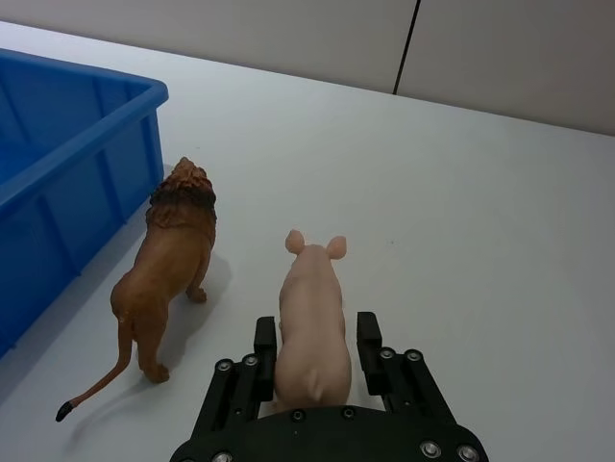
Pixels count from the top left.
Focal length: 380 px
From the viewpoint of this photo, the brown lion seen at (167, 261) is 16.8 cm away.
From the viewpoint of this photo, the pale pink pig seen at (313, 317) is 15.9 cm away.
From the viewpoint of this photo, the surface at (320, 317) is 15.9 cm away.
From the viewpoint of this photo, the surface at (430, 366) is 20.0 cm away.
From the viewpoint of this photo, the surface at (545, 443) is 17.6 cm away.
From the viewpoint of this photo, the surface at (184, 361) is 18.6 cm away.
